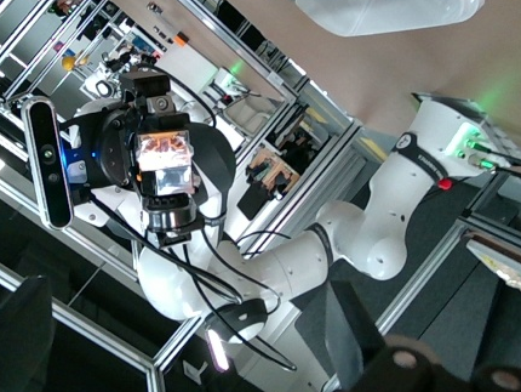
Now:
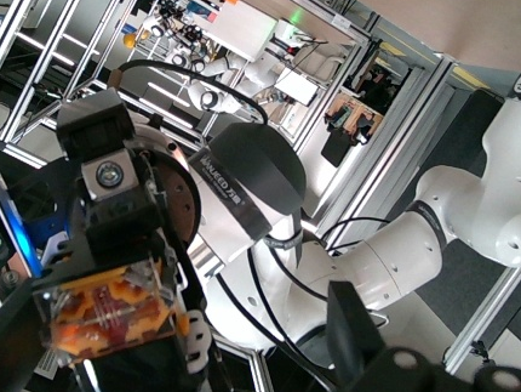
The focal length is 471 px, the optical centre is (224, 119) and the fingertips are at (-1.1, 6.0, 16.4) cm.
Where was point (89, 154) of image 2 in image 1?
[148, 94]
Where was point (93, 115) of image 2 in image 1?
[153, 77]
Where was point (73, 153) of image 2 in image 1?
[139, 93]
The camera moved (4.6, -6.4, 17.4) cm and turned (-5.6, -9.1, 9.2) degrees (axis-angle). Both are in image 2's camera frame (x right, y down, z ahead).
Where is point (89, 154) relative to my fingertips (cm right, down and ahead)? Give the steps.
Same point in image 1: (148, 94)
Lens distortion: small
With the camera's turn undone = (148, 94) rotated by (5.6, 9.1, -9.2) degrees = (216, 55)
Parallax in x = 216 - 89 = 127 px
Pixels from centre = 216 - 224 = -8 px
Depth = (focal length * move right - pixels from centre * move ahead) / parallax = (471 * 4.6 - (-8) * 17.4) / 127 = (2166.6 - (-139.2)) / 127 = 2305.8 / 127 = 18.2 cm
Right of the camera = (x - centre x) * depth / focal length = (89 - 224) * 18.2 / 471 = -5.2 cm
Down from the camera = (y - centre y) * depth / focal length = (154 - 119) * 18.2 / 471 = 1.4 cm
Offset = (right, down, depth) - fingertips = (-5.2, 1.4, 18.2) - (-1.1, 6.0, 16.4) = (-4.1, -4.6, 1.8) cm
Between the fingers? no
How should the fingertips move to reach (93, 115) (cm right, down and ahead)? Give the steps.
Same point in image 1: (153, 77)
Lens distortion: small
With the camera's turn undone = (153, 77) rotated by (5.6, 9.1, -9.2) degrees = (218, 37)
Parallax in x = 218 - 93 = 125 px
Pixels from centre = 218 - 224 = -6 px
Depth = (focal length * move right - pixels from centre * move ahead) / parallax = (471 * 4.6 - (-6) * 17.4) / 125 = (2166.6 - (-104.4)) / 125 = 2271 / 125 = 18.2 cm
Right of the camera = (x - centre x) * depth / focal length = (93 - 224) * 18.2 / 471 = -5.1 cm
Down from the camera = (y - centre y) * depth / focal length = (115 - 119) * 18.2 / 471 = -0.2 cm
Offset = (right, down, depth) - fingertips = (-5.1, -0.2, 18.2) - (-1.1, 6.0, 16.4) = (-4.0, -6.2, 1.8) cm
Between the fingers? no
